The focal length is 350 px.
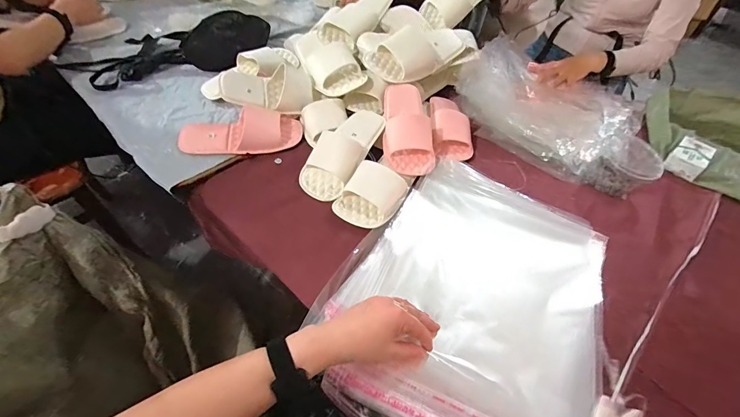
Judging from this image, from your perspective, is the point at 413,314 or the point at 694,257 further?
the point at 694,257

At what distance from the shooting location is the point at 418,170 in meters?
0.68

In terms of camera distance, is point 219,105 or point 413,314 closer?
point 413,314

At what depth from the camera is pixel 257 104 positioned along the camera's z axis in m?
0.73

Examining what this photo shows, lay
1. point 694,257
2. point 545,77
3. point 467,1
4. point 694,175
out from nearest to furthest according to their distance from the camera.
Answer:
point 694,257, point 694,175, point 467,1, point 545,77

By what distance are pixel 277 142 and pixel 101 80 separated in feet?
1.52

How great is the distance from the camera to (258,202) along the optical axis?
2.019 feet

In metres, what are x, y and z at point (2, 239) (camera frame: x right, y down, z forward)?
(-0.573, 0.048, 0.544)

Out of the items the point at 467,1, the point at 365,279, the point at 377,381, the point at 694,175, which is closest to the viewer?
the point at 377,381

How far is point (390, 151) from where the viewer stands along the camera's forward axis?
2.281ft

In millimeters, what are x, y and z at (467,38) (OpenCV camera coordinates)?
(256, -448, 920)

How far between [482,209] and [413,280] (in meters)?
0.21

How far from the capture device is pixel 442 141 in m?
0.77

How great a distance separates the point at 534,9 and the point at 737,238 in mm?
2189

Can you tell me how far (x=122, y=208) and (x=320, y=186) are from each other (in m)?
1.42

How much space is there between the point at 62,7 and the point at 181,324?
807mm

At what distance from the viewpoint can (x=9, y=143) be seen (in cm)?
93.7

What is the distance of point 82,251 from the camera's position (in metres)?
0.62

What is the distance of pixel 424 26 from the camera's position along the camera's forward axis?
85.3 centimetres

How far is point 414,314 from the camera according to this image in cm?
43.3

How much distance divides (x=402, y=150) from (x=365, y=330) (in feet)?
1.33

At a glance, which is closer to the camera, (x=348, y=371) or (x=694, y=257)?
(x=348, y=371)

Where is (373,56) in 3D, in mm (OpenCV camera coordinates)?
(8, -348, 799)
